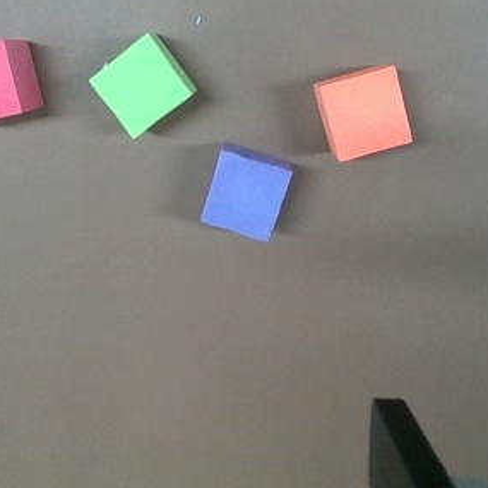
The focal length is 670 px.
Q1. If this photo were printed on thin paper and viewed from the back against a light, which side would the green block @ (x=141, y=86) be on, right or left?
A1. Right

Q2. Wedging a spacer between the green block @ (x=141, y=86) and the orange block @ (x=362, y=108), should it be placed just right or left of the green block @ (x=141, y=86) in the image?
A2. Right

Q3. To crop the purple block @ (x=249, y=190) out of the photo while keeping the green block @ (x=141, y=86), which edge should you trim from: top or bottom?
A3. Bottom

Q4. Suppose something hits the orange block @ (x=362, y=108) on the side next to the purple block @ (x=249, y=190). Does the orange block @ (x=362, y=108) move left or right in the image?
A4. Right

